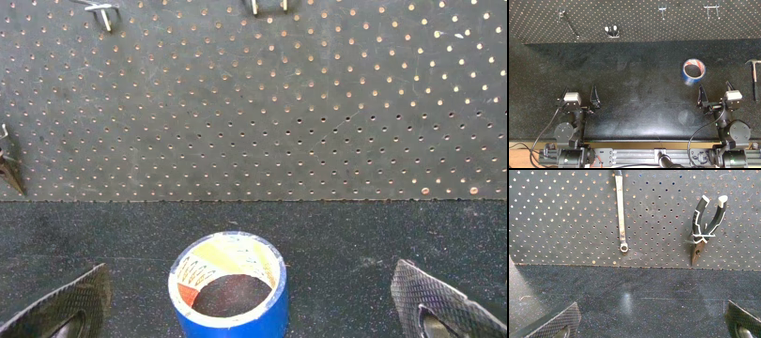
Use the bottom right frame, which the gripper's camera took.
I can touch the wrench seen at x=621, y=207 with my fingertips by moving 7.3cm to the left, 2.0cm up and 25.0cm forward.
